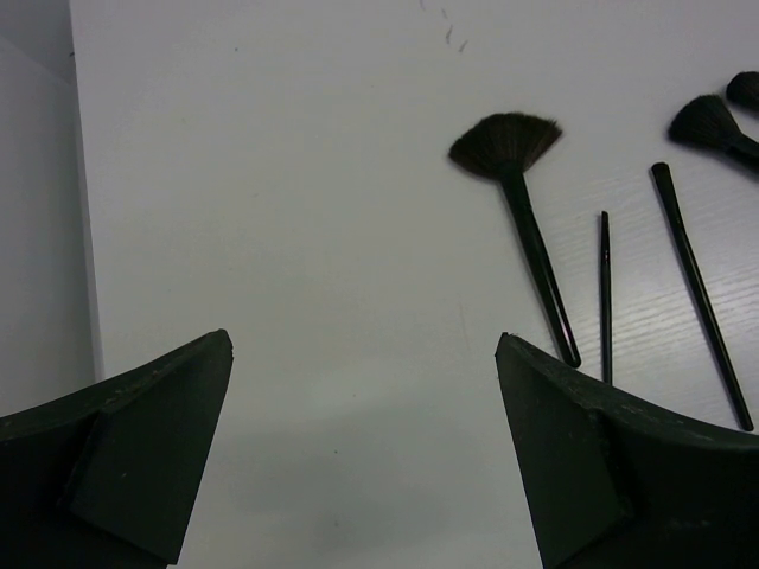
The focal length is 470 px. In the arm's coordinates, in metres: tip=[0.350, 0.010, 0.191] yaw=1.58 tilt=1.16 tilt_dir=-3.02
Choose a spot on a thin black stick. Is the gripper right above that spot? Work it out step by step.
Thin black stick: pixel (605, 260)
Going straight down, the gripper lands at: (438, 381)
Offset right in the image ≈ 0.116 m
Offset up in the image ≈ 0.076 m
Image right, in the arm's axes = (cos(yaw), sin(yaw)) = (cos(1.58), sin(1.58)) = (-0.009, 1.000)
Image up, in the arm's axes = (-sin(yaw), cos(yaw)) = (-1.000, -0.009)
Move = offset right · image right + offset up · image up = 0.116 · (-0.009, 1.000) + 0.076 · (-1.000, -0.009) = (-0.077, 0.115) m
New position = tip + move = (0.350, 0.010) + (-0.077, 0.115) = (0.273, 0.125) m
Distance to move = √((-0.077)² + 0.115²) = 0.138 m
Lined up (within 0.02 m)? 0.138 ≥ 0.02, so no
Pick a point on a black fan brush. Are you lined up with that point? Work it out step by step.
Black fan brush: pixel (705, 123)
Going straight down, the gripper lands at: (438, 381)
Offset right in the image ≈ 0.188 m
Offset up in the image ≈ 0.162 m
Image right, in the arm's axes = (cos(yaw), sin(yaw)) = (cos(1.58), sin(1.58)) = (-0.009, 1.000)
Image up, in the arm's axes = (-sin(yaw), cos(yaw)) = (-1.000, -0.009)
Move = offset right · image right + offset up · image up = 0.188 · (-0.009, 1.000) + 0.162 · (-1.000, -0.009) = (-0.164, 0.187) m
New position = tip + move = (0.350, 0.010) + (-0.164, 0.187) = (0.186, 0.197) m
Distance to move = √((-0.164)² + 0.187²) = 0.249 m
Lined up (within 0.02 m)? 0.249 ≥ 0.02, so no
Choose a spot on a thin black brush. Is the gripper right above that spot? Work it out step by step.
Thin black brush: pixel (502, 145)
Going straight down, the gripper lands at: (438, 381)
Offset right in the image ≈ 0.056 m
Offset up in the image ≈ 0.166 m
Image right, in the arm's axes = (cos(yaw), sin(yaw)) = (cos(1.58), sin(1.58)) = (-0.009, 1.000)
Image up, in the arm's axes = (-sin(yaw), cos(yaw)) = (-1.000, -0.009)
Move = offset right · image right + offset up · image up = 0.056 · (-0.009, 1.000) + 0.166 · (-1.000, -0.009) = (-0.167, 0.055) m
New position = tip + move = (0.350, 0.010) + (-0.167, 0.055) = (0.183, 0.065) m
Distance to move = √((-0.167)² + 0.055²) = 0.176 m
Lined up (within 0.02 m)? 0.176 ≥ 0.02, so no
